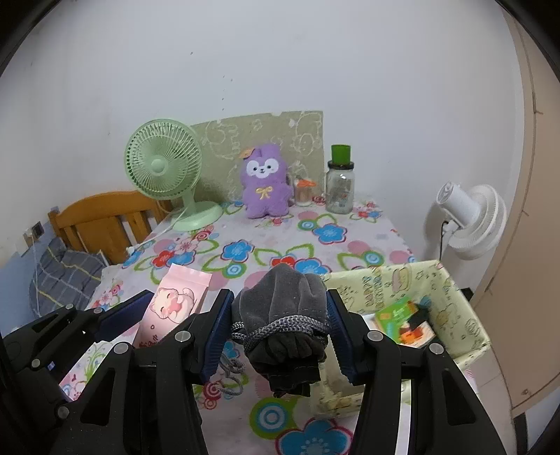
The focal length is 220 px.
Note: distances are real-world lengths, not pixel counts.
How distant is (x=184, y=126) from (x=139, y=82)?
1.290 ft

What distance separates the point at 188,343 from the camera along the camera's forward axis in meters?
0.070

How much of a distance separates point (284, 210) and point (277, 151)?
181 mm

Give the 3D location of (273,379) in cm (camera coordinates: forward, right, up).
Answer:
(7.7, -0.2, -5.9)

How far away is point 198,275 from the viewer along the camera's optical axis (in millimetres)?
146

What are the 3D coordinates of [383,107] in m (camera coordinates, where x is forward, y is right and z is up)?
(0.523, 0.327, 0.413)

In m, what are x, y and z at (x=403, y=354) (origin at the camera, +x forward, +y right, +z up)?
(0.065, 0.049, -0.045)

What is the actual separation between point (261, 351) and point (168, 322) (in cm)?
7.7

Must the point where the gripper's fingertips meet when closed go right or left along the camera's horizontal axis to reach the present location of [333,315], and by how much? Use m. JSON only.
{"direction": "right", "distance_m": 0.024}

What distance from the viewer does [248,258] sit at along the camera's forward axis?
1.469 feet

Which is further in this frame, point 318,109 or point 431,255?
point 431,255

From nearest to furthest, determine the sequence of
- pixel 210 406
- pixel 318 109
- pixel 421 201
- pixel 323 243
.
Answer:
pixel 210 406 → pixel 323 243 → pixel 318 109 → pixel 421 201

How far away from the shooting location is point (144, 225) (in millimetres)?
749

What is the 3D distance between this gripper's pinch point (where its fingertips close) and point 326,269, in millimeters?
283

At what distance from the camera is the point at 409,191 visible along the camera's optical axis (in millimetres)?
668

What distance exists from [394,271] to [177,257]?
45.0cm

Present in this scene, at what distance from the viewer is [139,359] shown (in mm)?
60

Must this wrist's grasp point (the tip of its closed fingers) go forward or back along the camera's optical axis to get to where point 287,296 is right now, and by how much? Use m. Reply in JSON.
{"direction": "back", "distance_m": 0.033}

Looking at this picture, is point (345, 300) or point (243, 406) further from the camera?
point (345, 300)

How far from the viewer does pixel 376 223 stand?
1.699ft

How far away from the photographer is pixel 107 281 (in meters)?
0.537

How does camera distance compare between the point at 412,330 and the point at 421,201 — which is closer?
the point at 412,330

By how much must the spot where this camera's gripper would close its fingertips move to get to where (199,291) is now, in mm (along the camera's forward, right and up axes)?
(9, -55, 1)

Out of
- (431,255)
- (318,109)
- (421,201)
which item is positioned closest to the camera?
(318,109)

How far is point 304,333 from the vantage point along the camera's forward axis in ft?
0.270

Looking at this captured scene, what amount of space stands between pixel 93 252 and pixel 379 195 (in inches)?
53.34

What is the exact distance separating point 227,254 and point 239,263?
48 millimetres
